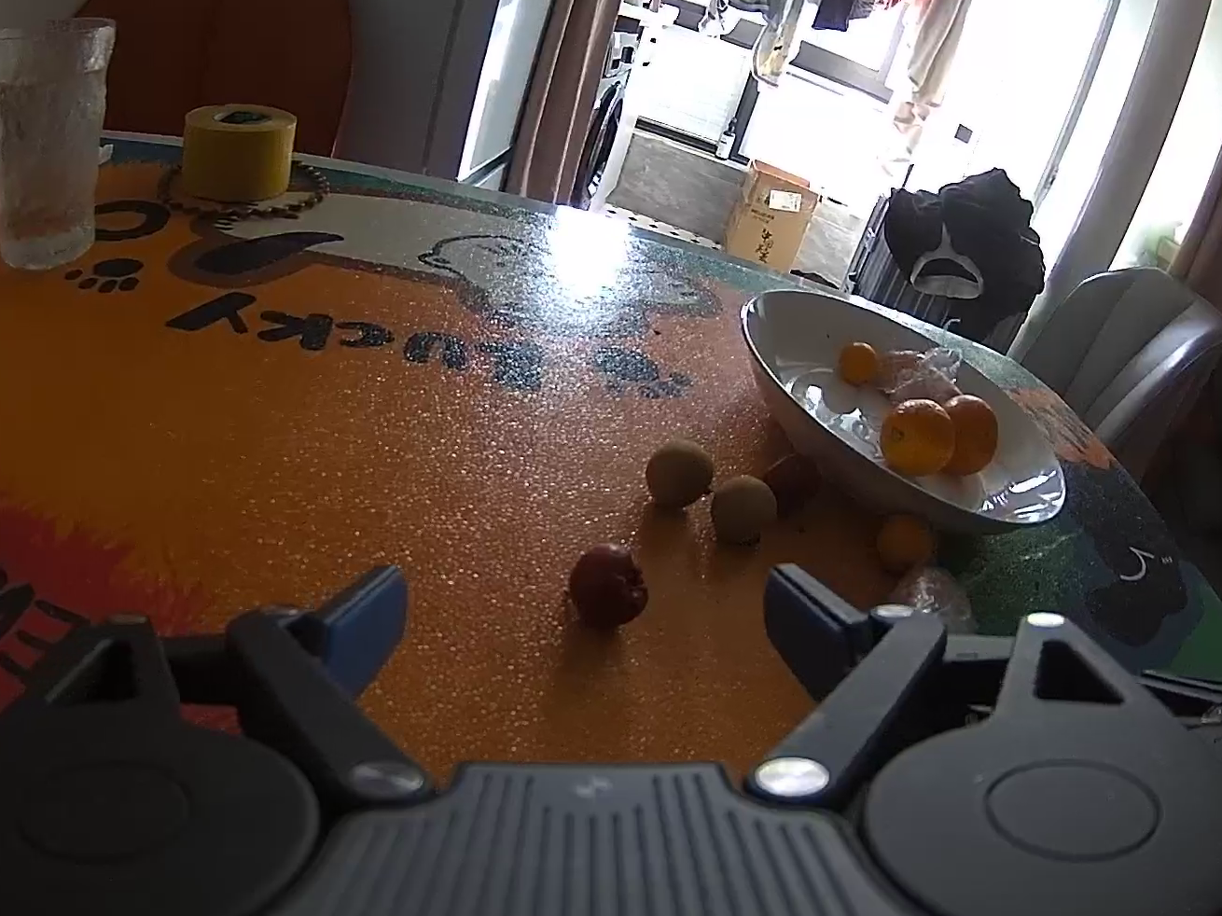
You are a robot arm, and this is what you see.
Operator: To correct an aim that landed on the yellow tape roll @ column 237, row 147 when the dark red fruit @ column 605, row 586 was the target, which way in the image should it move, left or right?
Robot: Right.
Operator: Which one could be packed into the other's tight-fitting case, the dark red fruit @ column 605, row 586 or the yellow tape roll @ column 237, row 147?
Robot: The dark red fruit.
Operator: With a single light equally far from each, which of the dark red fruit @ column 605, row 586 or the yellow tape roll @ column 237, row 147 would shade a bigger patch of the surface behind it?
Robot: The yellow tape roll.
Operator: In pixel coordinates where y counts downward from the top row, which of the dark red fruit @ column 605, row 586 or the yellow tape roll @ column 237, row 147 has the larger y value?
Robot: The dark red fruit.
